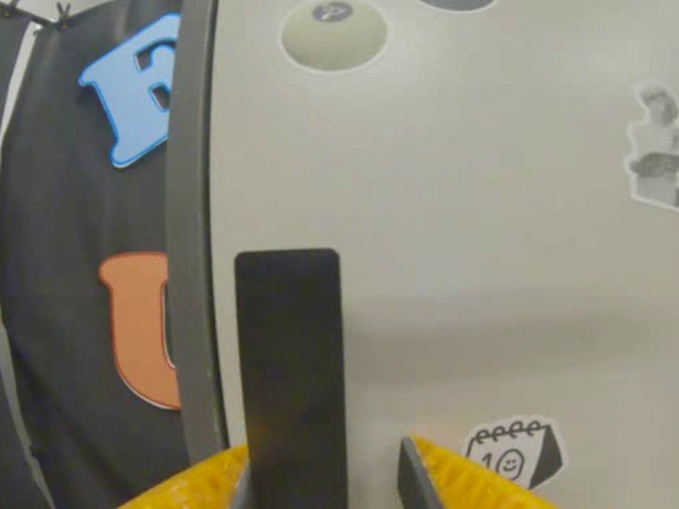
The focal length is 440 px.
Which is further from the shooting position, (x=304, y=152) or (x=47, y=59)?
(x=47, y=59)

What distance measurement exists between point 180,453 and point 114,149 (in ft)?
2.637

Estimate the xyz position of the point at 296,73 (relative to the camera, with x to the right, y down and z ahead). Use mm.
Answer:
(-16, -84, 162)

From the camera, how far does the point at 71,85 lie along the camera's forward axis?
918 millimetres

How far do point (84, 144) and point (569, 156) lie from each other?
1.077 meters

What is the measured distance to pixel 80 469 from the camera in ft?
2.501

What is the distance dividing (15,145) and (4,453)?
89.5cm

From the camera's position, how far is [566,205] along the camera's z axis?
149mm

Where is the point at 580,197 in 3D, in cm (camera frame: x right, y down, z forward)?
(9.2, -2.6, 14.8)

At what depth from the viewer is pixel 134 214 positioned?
88.1 cm

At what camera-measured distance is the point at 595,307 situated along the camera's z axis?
0.145 meters

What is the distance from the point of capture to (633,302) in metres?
0.143

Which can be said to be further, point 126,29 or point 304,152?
point 126,29

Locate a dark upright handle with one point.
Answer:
(291, 417)

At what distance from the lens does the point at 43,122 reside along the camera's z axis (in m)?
0.912

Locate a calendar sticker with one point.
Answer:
(513, 451)

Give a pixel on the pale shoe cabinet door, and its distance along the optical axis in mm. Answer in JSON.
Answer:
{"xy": [522, 251], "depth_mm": 149}

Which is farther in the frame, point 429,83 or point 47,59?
point 47,59

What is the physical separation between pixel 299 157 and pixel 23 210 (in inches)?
41.38

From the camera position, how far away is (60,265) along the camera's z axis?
0.860 meters
